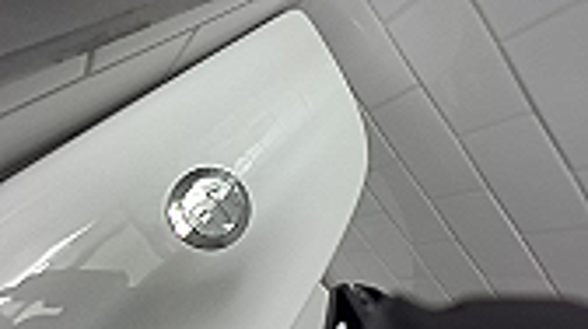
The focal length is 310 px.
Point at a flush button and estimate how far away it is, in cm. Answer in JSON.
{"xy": [208, 208], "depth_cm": 22.1}
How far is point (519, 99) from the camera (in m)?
0.304
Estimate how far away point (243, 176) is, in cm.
24.3
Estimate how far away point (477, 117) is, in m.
0.334
